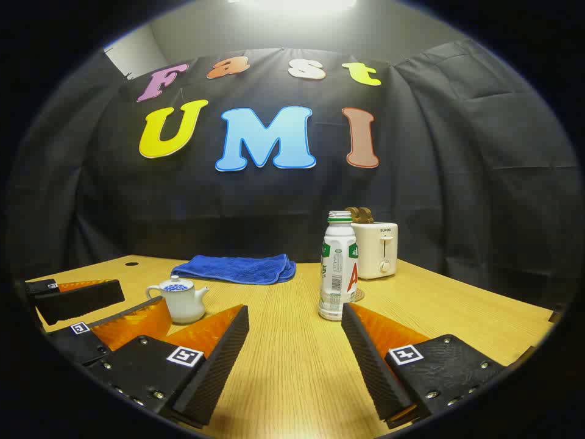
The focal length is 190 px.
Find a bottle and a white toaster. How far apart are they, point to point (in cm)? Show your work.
Bottle: at (340, 246), depth ≈ 27.8 cm
White toaster: at (378, 233), depth ≈ 46.2 cm
Difference across the image ≈ 14.7 cm
Depth difference = 46.2 - 27.8 = 18.4 cm
Total distance = sqrt(difference across the image^2 + depth difference^2) = sqrt(14.7^2 + 18.4^2) = 23.6 cm
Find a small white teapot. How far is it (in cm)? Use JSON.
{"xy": [180, 294], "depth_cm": 24.1}
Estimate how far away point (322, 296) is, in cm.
29.5
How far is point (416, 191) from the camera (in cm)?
71.4
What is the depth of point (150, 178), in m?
0.595
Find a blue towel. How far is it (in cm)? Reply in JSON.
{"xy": [240, 270], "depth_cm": 49.7}
